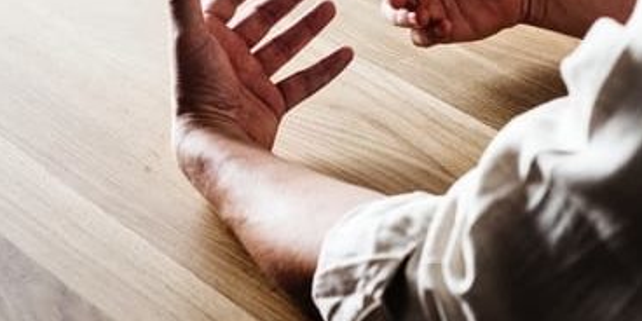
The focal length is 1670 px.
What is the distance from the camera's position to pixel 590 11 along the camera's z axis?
148 cm

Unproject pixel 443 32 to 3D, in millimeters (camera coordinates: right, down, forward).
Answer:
(108, -113, 1461)

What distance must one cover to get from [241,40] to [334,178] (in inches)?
7.4

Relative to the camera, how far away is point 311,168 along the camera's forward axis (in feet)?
4.36

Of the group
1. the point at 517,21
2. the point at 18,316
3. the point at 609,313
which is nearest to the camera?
the point at 609,313

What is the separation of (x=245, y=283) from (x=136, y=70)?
305 mm

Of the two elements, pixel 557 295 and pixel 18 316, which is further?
pixel 18 316

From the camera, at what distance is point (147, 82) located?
1.43m

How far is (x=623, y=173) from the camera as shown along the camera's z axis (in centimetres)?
93

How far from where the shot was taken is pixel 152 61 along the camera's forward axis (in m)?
1.46

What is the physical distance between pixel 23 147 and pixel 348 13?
34 centimetres

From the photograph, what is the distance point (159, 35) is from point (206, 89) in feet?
0.54

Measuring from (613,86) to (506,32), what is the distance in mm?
566

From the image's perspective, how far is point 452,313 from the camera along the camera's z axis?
1.03m

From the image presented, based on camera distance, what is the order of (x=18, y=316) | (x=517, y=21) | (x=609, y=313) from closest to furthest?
1. (x=609, y=313)
2. (x=18, y=316)
3. (x=517, y=21)

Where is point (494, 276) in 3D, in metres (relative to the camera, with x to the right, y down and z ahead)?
(0.10, 0.07, 0.99)

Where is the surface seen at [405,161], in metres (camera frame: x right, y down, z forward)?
(0.07, 0.00, 1.33)

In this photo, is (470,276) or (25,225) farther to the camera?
(25,225)

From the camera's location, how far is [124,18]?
1.52 metres

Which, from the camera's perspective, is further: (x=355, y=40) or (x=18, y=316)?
(x=355, y=40)

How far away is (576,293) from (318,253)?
246mm

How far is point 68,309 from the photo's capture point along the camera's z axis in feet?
3.87

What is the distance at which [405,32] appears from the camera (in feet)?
4.92
